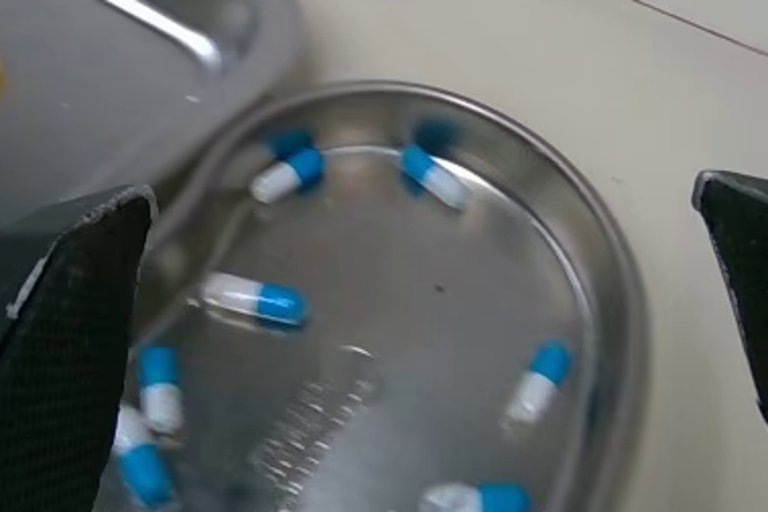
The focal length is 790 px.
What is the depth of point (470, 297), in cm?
19.2
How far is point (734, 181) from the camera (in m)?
0.094
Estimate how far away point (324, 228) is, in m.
0.203
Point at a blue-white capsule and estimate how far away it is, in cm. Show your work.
Location: (273, 303)
Edges: (204, 286), (302, 311)
Span in the image = √((302 − 204)² + (311 − 286)²) = 101 px
Actual span ≈ 2.4 cm
Depth = focal length × actual span ÷ span in the image = 790 × 2.4 ÷ 101 = 18.8 cm
